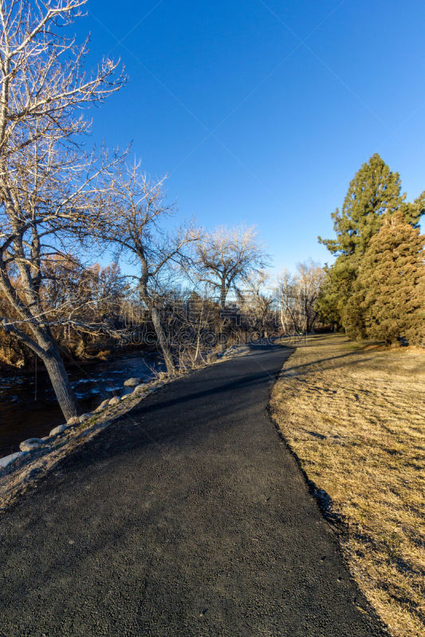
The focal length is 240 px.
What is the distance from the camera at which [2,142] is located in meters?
4.44

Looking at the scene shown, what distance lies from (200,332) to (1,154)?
944cm

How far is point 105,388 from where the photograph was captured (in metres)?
11.8

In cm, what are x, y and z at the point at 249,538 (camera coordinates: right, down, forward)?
(34, 200, 222)

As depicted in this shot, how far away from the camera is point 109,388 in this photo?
11.7 metres

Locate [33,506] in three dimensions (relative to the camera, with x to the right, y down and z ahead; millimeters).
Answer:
(-2032, 2145, 2785)

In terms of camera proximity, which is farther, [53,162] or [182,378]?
[182,378]

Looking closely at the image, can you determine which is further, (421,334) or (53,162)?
(421,334)

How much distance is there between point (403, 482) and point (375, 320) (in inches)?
459

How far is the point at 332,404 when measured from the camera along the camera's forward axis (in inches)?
212

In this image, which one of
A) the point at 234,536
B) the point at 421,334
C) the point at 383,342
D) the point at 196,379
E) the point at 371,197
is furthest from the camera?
the point at 371,197

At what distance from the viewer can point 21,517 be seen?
2643 millimetres

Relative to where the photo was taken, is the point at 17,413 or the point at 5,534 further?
the point at 17,413

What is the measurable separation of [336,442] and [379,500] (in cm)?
124

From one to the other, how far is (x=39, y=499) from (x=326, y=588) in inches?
122

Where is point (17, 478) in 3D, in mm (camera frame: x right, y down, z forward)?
(-2617, 2161, 3293)

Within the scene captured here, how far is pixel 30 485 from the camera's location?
124 inches

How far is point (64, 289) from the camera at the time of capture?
696 centimetres

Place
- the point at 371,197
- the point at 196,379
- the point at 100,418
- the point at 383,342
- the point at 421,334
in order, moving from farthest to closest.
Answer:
the point at 371,197 > the point at 383,342 > the point at 421,334 > the point at 196,379 > the point at 100,418

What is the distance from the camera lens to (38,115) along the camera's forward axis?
15.1 ft

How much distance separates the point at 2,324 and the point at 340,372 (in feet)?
31.2

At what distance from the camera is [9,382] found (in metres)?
13.6

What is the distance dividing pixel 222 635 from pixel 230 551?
58 centimetres
